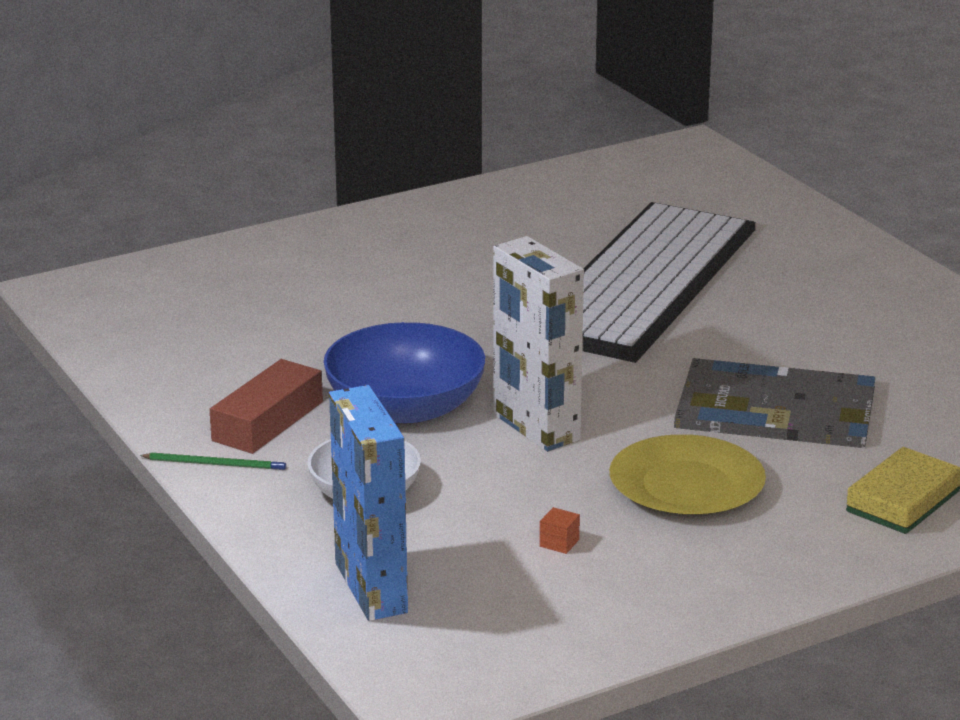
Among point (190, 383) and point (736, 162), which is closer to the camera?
point (190, 383)

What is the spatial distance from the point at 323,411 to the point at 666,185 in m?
0.67

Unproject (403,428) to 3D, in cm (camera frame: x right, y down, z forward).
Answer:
(-7.5, 6.7, 228.6)

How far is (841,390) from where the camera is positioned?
2.33m

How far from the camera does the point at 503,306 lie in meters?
2.24

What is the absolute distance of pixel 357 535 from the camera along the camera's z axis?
6.487ft

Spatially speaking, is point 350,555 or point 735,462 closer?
point 350,555

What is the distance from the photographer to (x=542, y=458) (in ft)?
7.33

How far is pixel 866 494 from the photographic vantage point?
83.67 inches

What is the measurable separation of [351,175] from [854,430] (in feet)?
7.57

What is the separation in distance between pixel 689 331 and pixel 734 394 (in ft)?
0.54

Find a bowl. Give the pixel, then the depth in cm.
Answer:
(408, 367), 237.1 cm

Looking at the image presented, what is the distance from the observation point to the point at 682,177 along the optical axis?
2.83m

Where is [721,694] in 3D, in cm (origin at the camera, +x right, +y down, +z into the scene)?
(34.8, 48.2, 337.0)

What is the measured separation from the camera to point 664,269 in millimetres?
2568

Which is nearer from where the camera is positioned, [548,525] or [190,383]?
[548,525]

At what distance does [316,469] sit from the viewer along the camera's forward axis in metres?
2.18

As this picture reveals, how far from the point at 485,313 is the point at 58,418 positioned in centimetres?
175.8

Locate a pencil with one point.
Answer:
(215,461)
